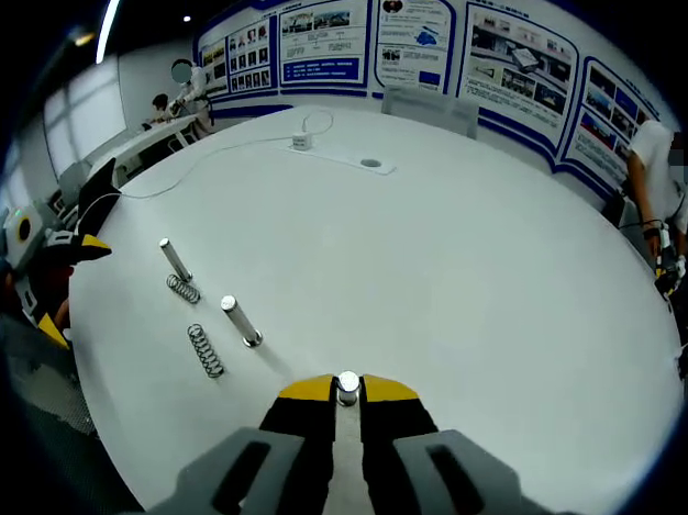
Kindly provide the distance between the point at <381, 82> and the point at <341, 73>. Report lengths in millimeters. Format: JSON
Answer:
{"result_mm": 455}
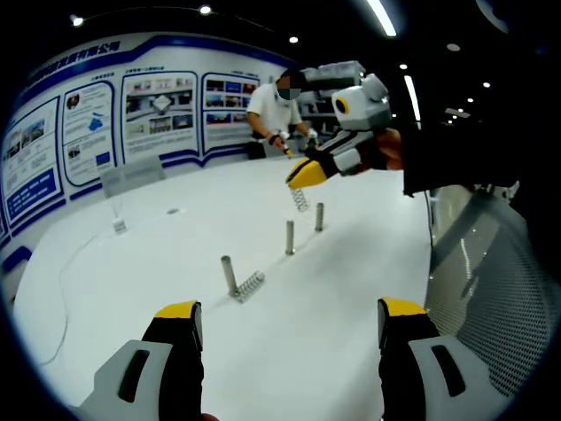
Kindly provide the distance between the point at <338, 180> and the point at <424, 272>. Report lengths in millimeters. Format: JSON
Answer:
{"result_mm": 598}
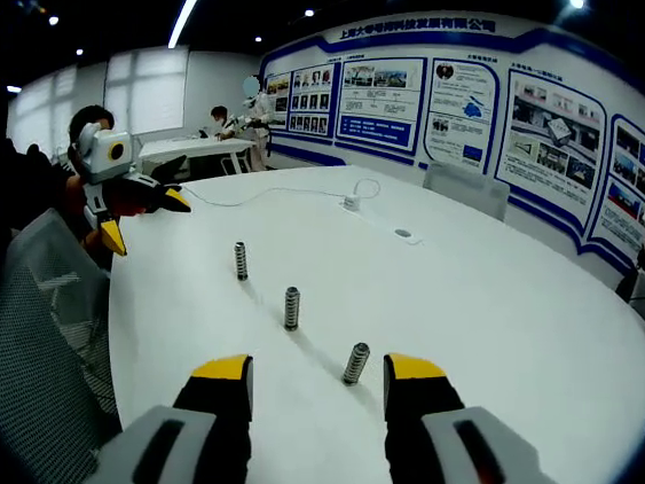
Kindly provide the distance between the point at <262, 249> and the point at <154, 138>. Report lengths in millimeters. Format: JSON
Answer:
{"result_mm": 4435}
